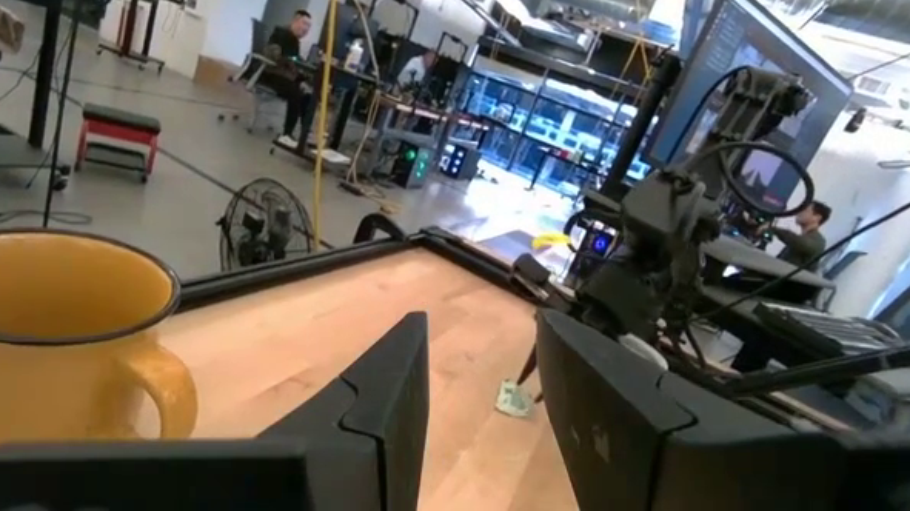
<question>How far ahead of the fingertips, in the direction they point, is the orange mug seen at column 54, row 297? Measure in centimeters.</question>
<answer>14.6</answer>
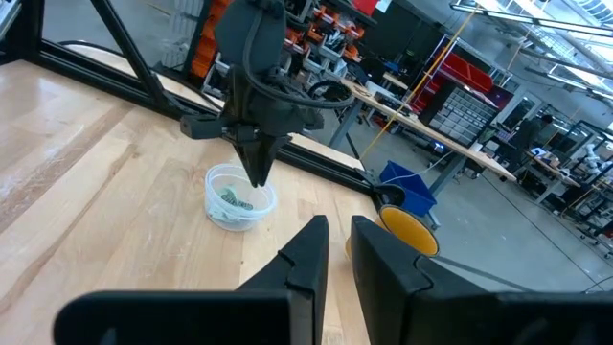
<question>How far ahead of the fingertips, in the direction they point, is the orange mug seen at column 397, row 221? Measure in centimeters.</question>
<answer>36.4</answer>
